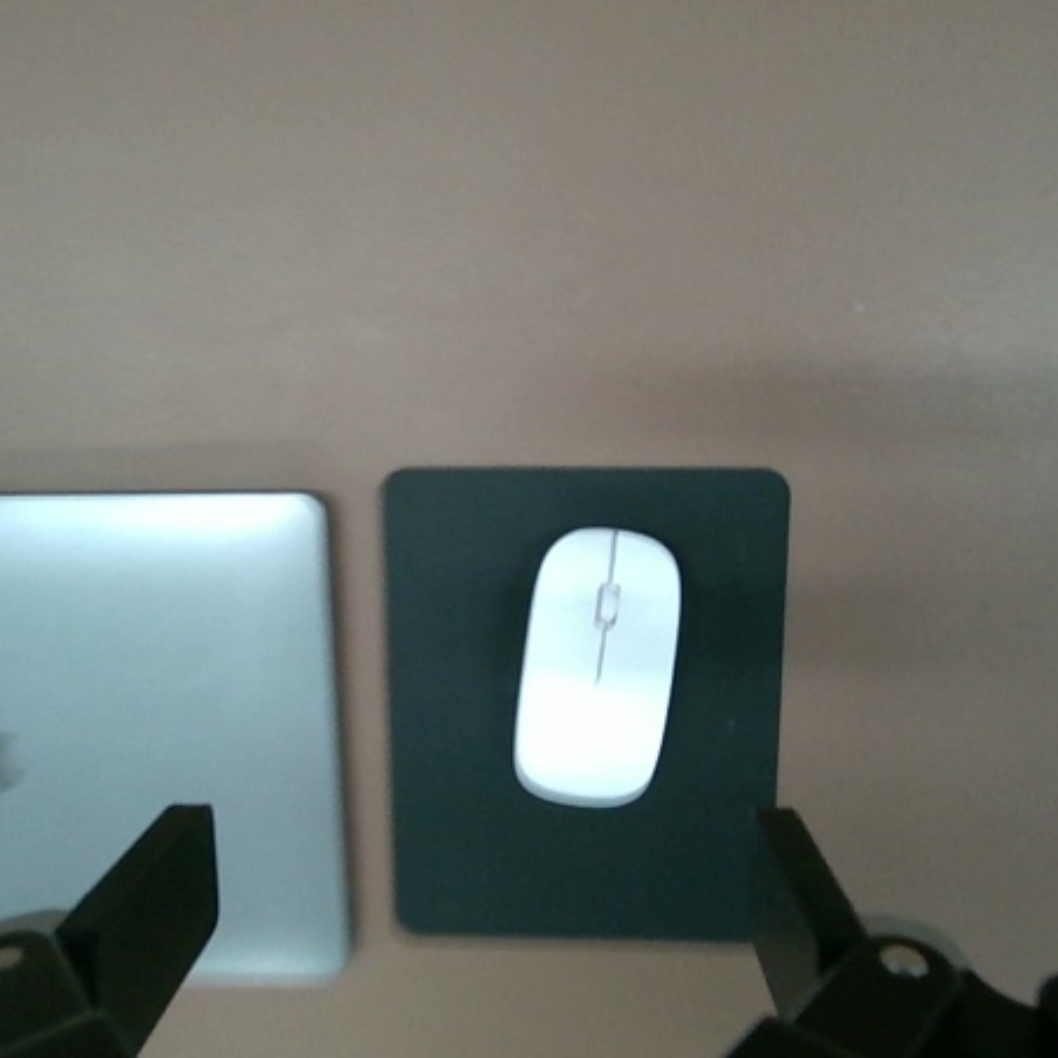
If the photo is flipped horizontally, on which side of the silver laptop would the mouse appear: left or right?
left
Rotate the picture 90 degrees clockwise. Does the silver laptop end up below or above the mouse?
above
